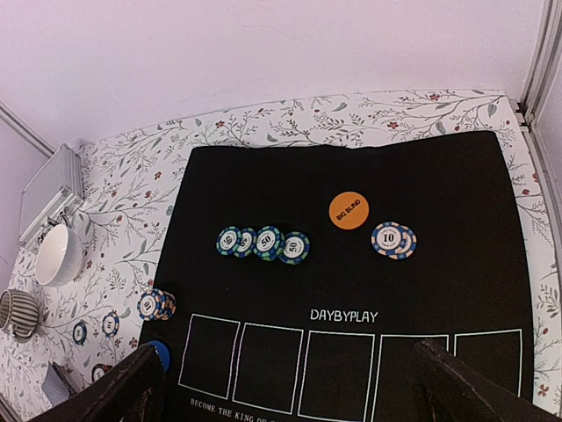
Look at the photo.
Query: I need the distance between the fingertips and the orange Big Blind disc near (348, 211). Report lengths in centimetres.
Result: about 27.4 cm
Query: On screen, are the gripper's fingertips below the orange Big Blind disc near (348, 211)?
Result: yes
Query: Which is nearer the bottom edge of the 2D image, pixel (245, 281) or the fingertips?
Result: the fingertips
